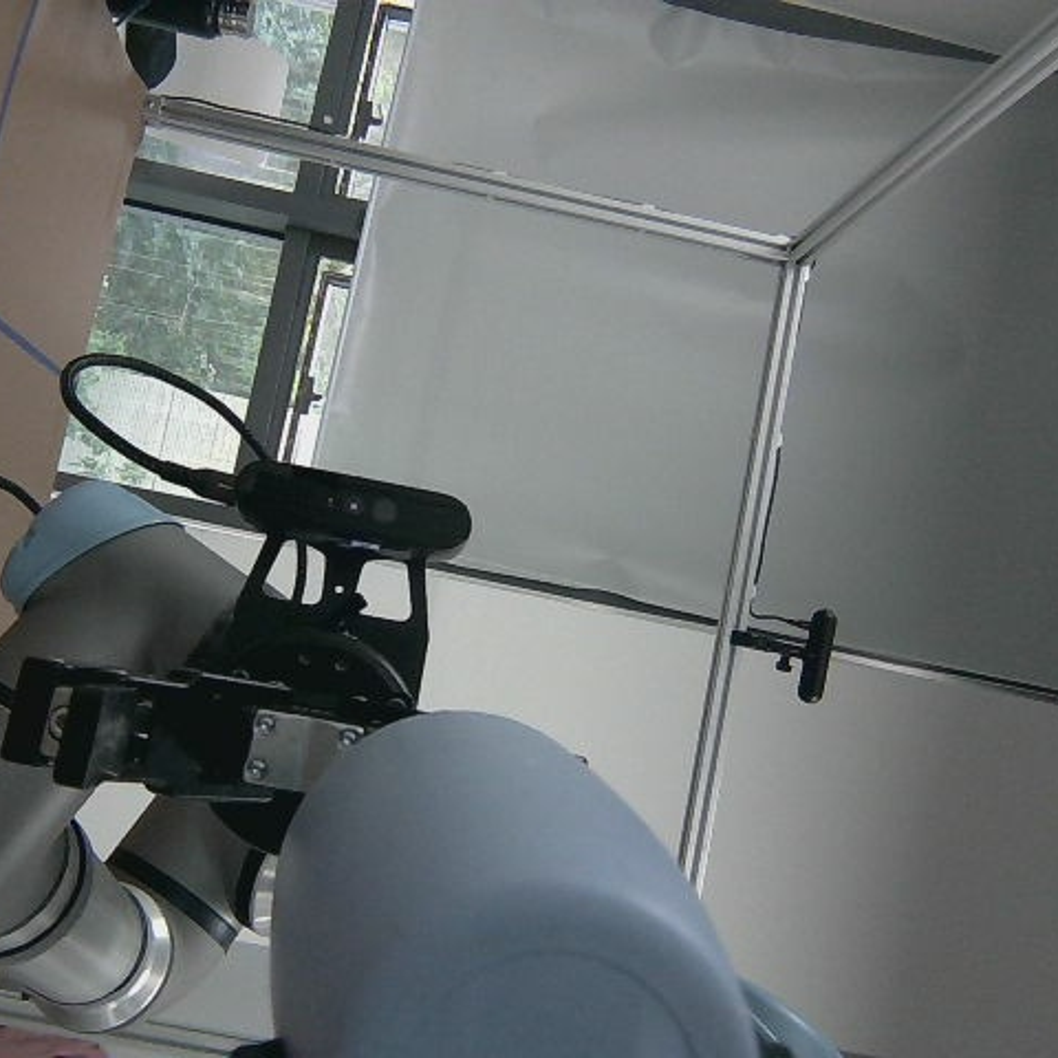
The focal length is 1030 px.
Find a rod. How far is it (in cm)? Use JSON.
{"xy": [192, 115], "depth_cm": 136.7}
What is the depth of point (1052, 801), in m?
2.69
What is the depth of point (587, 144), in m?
2.89
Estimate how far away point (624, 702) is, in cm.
259.8
